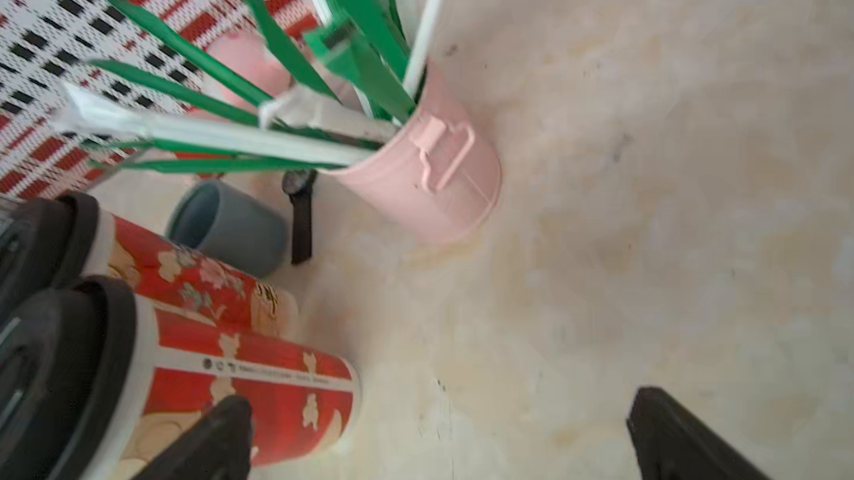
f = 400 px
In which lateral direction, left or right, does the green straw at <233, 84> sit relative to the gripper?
Left.

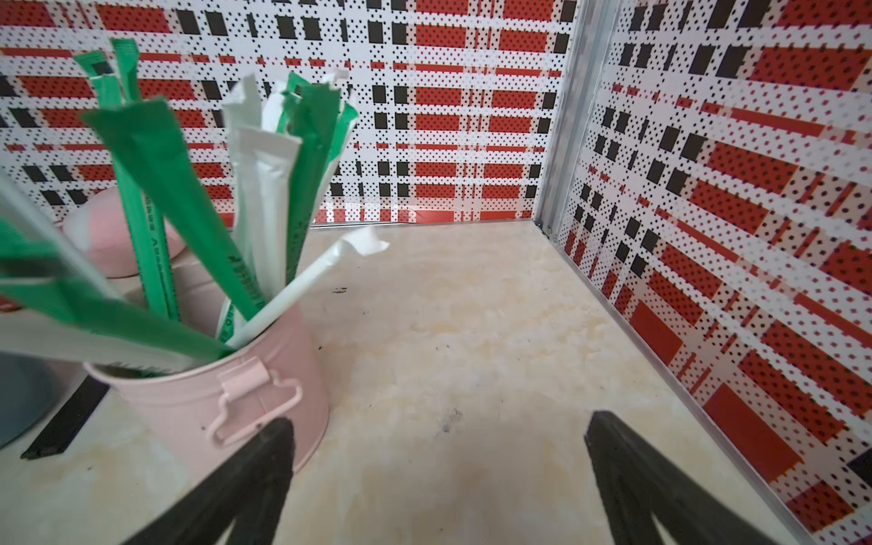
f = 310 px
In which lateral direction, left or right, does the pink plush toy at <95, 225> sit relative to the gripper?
Left.

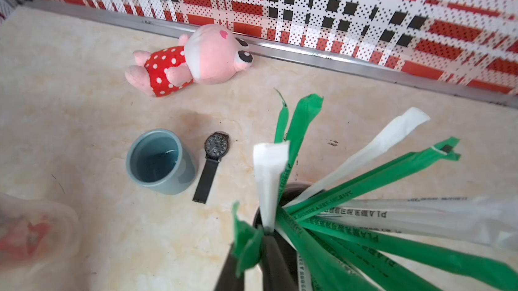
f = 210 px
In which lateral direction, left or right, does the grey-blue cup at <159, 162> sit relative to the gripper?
Left.

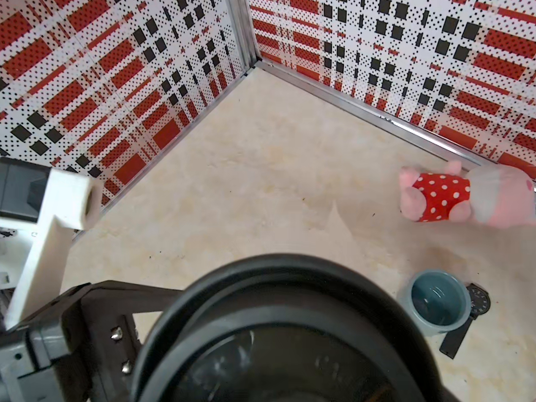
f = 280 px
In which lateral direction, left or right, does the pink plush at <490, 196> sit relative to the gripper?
Right.

